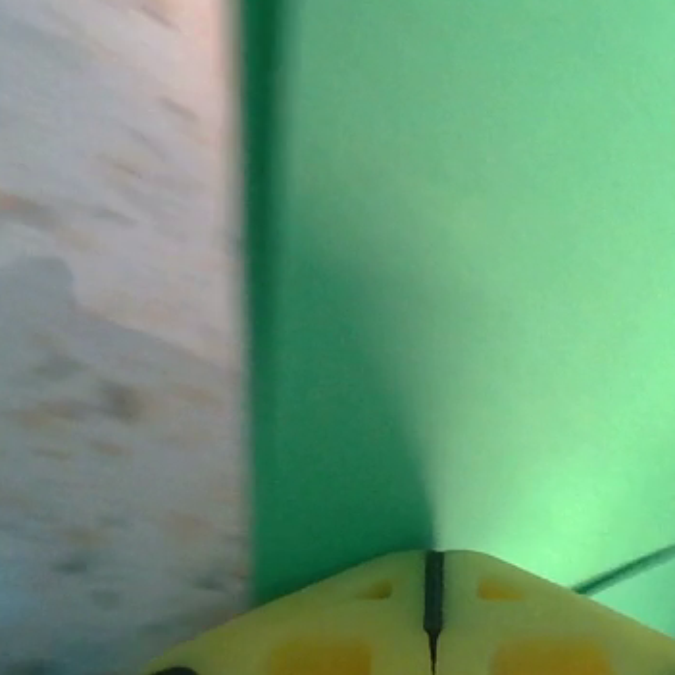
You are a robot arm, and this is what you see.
the green paper seen at (666, 595) fingertip range (cm): 6.7
TCP lateral offset to the green sheet seen at (543, 114) (cm; count left as positive): -1.2
